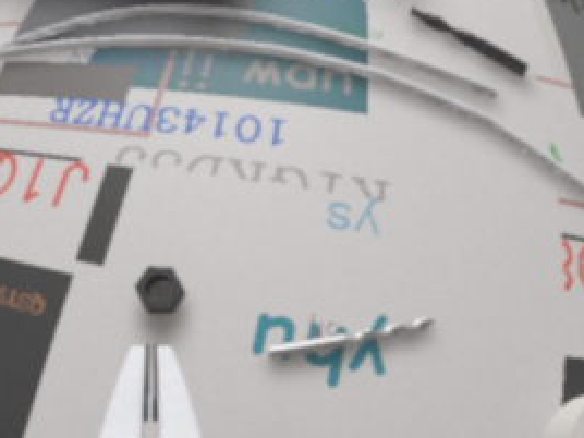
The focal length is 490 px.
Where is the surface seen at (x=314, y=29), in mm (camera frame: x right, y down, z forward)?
(15, -93, 233)

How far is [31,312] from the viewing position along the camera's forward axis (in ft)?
0.557

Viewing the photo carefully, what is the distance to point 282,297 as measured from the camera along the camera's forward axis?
0.181 m

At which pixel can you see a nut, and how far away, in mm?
[151, 282], 176 mm

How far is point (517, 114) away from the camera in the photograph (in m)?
0.225

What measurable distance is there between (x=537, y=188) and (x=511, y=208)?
0.064 ft

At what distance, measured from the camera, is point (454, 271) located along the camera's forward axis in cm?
19.0

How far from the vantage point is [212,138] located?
0.208 m

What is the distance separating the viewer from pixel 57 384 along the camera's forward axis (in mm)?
159

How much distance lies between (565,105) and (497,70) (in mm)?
42

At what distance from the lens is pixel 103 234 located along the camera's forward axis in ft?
0.610

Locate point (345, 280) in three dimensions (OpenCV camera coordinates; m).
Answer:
(0.021, 0.023, 0.185)

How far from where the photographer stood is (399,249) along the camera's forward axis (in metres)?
0.192
